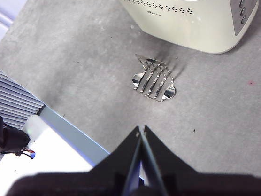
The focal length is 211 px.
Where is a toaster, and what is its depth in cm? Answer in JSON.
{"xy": [194, 20], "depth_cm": 33.5}
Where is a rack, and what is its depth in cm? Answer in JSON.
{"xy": [153, 79], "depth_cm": 47.7}
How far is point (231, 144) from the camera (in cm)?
36.4
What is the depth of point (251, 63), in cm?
39.5
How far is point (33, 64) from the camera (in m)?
0.705
